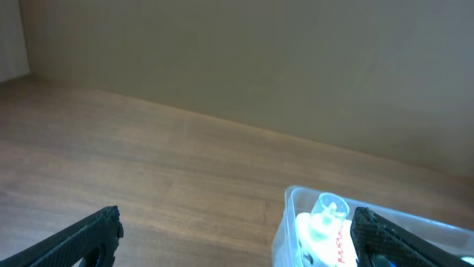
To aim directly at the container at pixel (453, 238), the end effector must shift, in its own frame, down.
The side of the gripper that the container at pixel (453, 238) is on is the right.
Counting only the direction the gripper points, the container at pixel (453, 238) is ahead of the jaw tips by 6.0 in.
